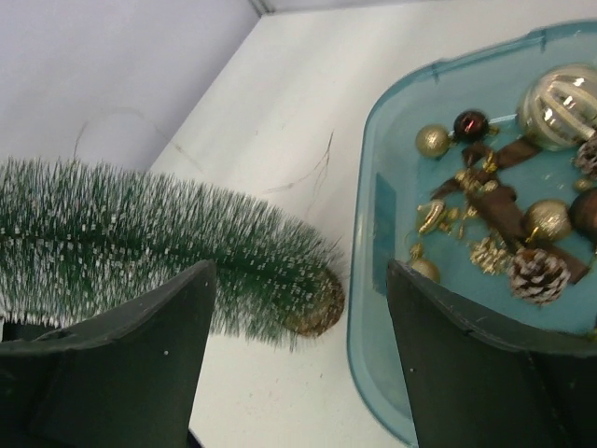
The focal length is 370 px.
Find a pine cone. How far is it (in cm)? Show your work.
Location: (539, 275)
Edges: (527, 301), (547, 252)
Span in the image = sqrt((547 - 527)^2 + (301 - 252)^2) = 53 px
Physical span ≈ 4.3 cm
Distance = focal length * physical span / span in the image = 370 * 4.3 / 53 = 30.0 cm
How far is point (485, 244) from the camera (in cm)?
35.4
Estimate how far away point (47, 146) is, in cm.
67.4
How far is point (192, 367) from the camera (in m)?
0.120
